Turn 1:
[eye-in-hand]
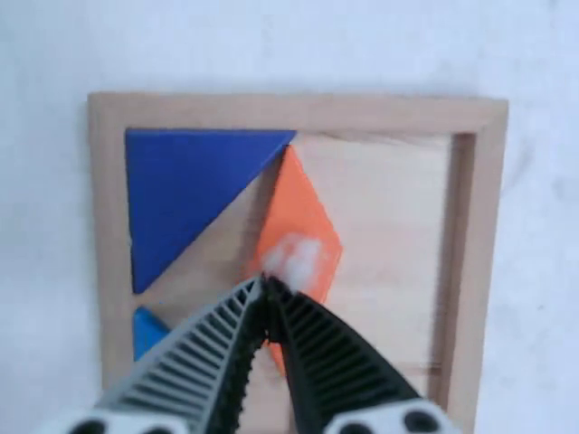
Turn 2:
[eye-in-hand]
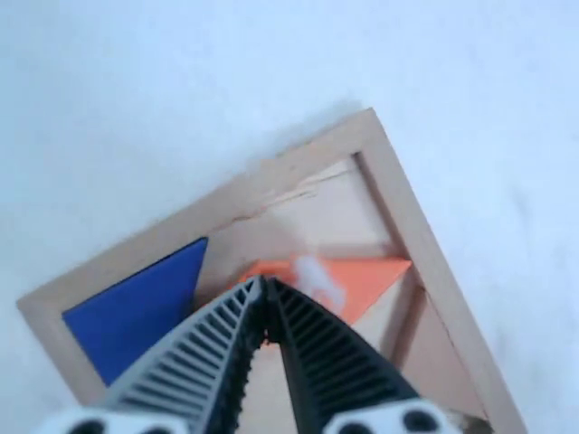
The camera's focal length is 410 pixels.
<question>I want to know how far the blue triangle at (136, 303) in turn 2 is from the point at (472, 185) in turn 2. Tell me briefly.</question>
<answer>Approximately 0.112 m.</answer>
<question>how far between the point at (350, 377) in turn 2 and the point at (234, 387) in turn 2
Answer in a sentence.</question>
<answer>It comes to 0.026 m.</answer>
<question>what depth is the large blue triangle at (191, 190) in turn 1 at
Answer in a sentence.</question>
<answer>I'd say 0.122 m.</answer>
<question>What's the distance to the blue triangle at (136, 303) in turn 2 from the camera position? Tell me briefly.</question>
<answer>About 0.124 m from the camera.</answer>
